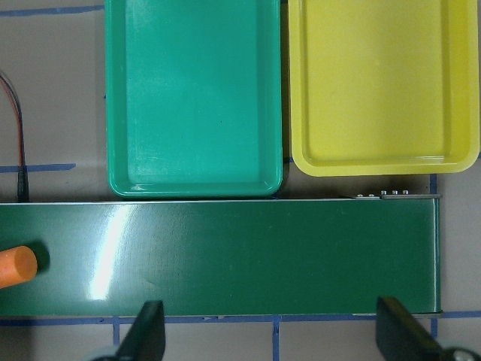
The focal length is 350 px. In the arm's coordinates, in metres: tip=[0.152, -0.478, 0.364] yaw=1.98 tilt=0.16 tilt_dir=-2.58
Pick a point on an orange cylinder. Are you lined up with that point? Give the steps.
Orange cylinder: pixel (17, 261)
Going straight down, the gripper lands at: (258, 235)
Error right in the picture ≈ -0.304 m
Error up in the picture ≈ -0.025 m
Picture right, in the arm's axes = (cos(yaw), sin(yaw)) = (cos(1.98), sin(1.98)) = (-0.398, 0.917)
Picture up, in the arm's axes = (-sin(yaw), cos(yaw)) = (-0.917, -0.398)
Move = error right × picture right + error up × picture up = -0.304 × (-0.398, 0.917) + (-0.025) × (-0.917, -0.398) = (0.144, -0.269) m
New position = tip + move = (0.152, -0.478) + (0.144, -0.269) = (0.296, -0.747) m
Distance to move = √(0.144² + (-0.269)²) = 0.305 m
Lined up (within 0.02 m)? 0.305 ≥ 0.02, so no
